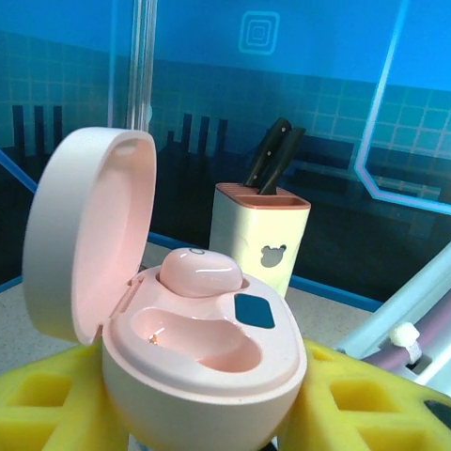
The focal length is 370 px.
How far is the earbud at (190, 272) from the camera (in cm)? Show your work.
True span ≈ 2.0 cm
Edges: (160, 272), (241, 272)
Span in pixels = 241 - 160 = 81 px
Distance = focal length · true span / span in pixels = 370 · 2.0 / 81 = 9.1 cm
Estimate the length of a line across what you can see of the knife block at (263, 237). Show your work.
True span ≈ 15.2 cm
Edges: (211, 222), (299, 247)
Span in pixels = √((299 - 211)² + (247 - 222)²) = 91 px
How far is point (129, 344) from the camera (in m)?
0.061
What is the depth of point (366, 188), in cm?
70.2
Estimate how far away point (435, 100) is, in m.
0.620
